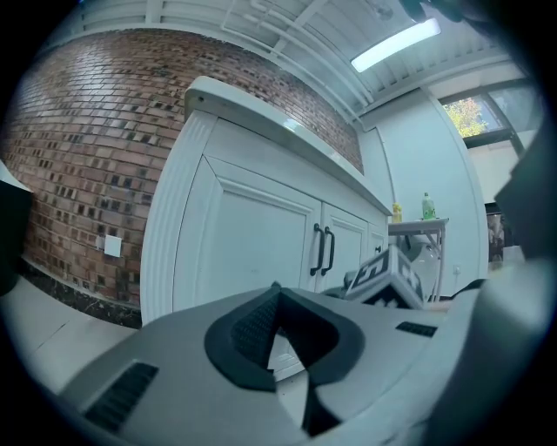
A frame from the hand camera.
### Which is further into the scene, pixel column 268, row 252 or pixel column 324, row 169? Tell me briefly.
Pixel column 324, row 169 is the more distant one.

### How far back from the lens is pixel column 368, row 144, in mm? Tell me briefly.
Looks like 1691 millimeters.

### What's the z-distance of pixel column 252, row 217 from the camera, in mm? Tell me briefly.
Somewhere near 236 millimeters.

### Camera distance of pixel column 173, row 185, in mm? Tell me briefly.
Depth: 165 millimeters.

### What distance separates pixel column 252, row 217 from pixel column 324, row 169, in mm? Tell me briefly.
Just about 255 millimeters.

